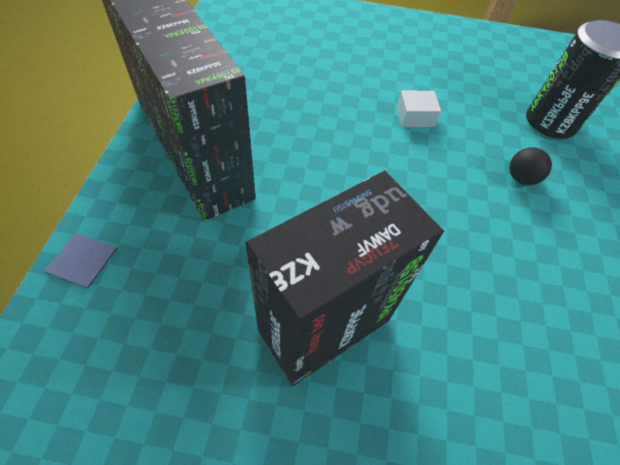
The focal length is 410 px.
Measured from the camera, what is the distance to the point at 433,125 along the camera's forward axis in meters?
0.518

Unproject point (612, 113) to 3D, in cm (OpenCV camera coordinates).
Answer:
(40.9, -16.0, 55.5)

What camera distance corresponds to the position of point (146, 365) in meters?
0.344

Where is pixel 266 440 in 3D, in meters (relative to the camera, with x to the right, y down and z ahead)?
(-0.033, 0.161, 0.319)

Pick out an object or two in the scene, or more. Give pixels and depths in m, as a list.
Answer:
- block (418, 108): 0.499 m
- ball (530, 166): 0.445 m
- box (189, 99): 0.302 m
- can (577, 81): 0.453 m

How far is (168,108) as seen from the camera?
31.6 centimetres

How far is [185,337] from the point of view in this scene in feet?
1.175

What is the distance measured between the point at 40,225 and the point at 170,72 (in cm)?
113.0

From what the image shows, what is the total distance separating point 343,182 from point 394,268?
23.1 cm

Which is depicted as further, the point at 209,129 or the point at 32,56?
the point at 32,56

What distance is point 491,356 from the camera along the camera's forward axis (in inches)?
14.35

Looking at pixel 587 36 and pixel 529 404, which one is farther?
pixel 587 36

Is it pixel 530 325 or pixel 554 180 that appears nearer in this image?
pixel 530 325

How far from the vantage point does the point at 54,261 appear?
15.25 inches

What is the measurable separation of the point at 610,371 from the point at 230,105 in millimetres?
400

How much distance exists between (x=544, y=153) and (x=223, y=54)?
350 mm

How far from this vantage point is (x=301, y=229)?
0.794 feet

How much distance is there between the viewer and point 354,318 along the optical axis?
0.282 meters
